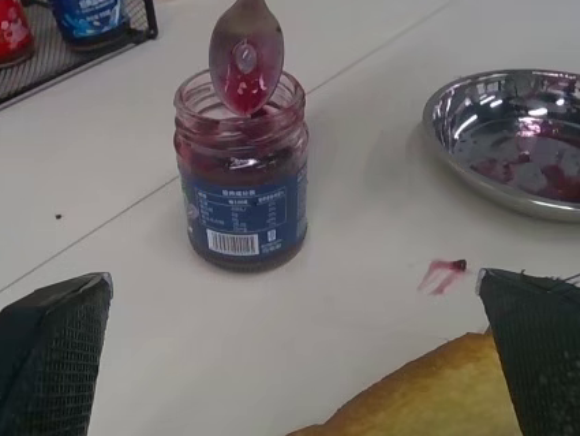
Give me the depth of the silver spoon located at column 250, row 36. Measure in cm. Just the number.
Answer: 18.2
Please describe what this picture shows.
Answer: A spoon coated in dark red jam is held above an open glass jar on a white surface, with a jam-stained metal dish, part of a golden-brown bread-like item, a black rack holding other containers, and two dark gripper fingers also in view.
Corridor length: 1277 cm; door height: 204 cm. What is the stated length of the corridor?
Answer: 1277 cm
How far is the steel dish located at column 448, row 116 from the surface at column 423, row 38, in cm? Just the number.
Answer: 15.6
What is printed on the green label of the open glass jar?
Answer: The label is blue, with white text and a barcode.
